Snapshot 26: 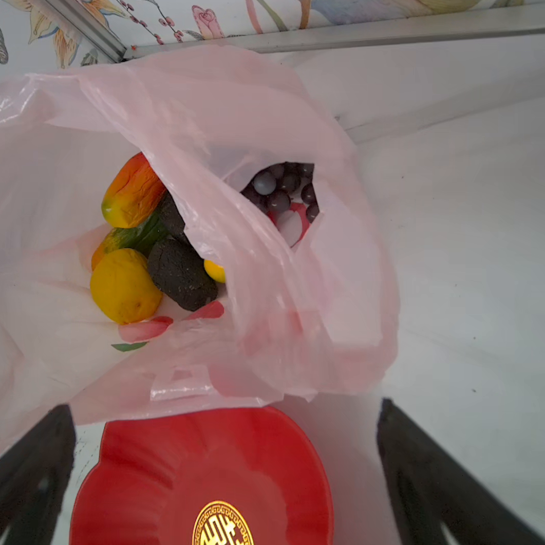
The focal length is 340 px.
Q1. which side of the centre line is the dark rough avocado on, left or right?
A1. left

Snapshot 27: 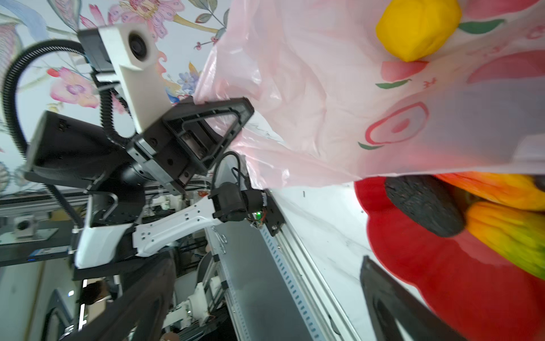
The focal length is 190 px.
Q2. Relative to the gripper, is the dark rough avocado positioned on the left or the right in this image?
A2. right

